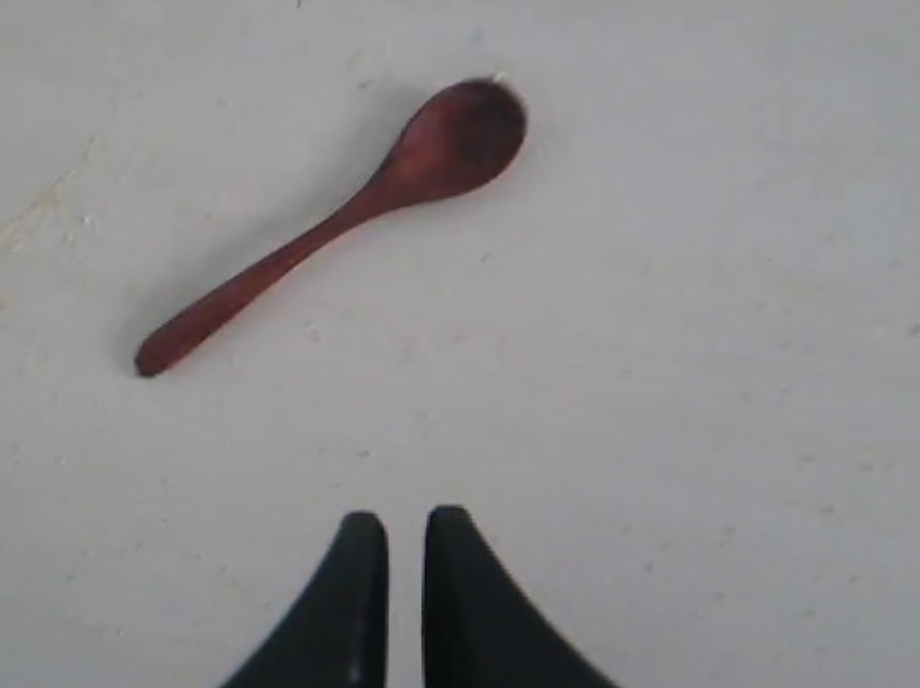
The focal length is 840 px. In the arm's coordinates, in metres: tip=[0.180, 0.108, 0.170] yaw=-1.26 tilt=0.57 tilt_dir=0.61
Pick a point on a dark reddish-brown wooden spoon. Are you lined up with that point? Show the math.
Dark reddish-brown wooden spoon: pixel (466, 134)
Going straight down, the gripper lands at: (487, 531)
Gap right in the picture: about -0.007 m
Gap up in the picture: about 0.148 m
Picture right, in the arm's axes = (cos(yaw), sin(yaw)) = (cos(-1.26), sin(-1.26)) = (0.306, -0.952)
Picture up, in the arm's axes = (-sin(yaw), cos(yaw)) = (0.952, 0.306)
Move = gap right * picture right + gap up * picture up = -0.007 * (0.306, -0.952) + 0.148 * (0.952, 0.306) = (0.139, 0.052) m
New position = tip + move = (0.180, 0.108) + (0.139, 0.052) = (0.319, 0.160) m
Distance to move = sqrt(0.139^2 + 0.052^2) = 0.148 m
Lined up (within 0.02 m)? 0.148 >= 0.02, so no
